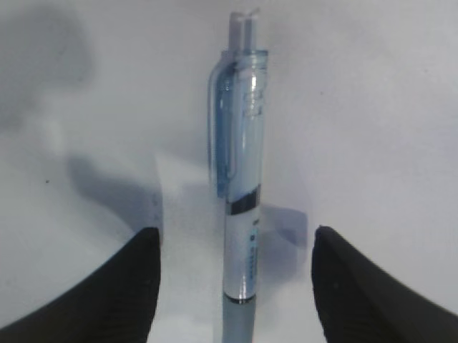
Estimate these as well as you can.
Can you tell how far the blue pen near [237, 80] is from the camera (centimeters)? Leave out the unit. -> 10.6
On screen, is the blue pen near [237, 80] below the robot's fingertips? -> no
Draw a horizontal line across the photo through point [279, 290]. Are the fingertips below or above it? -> above
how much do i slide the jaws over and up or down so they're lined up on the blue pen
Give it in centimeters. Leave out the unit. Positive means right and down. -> 0.0, -5.7
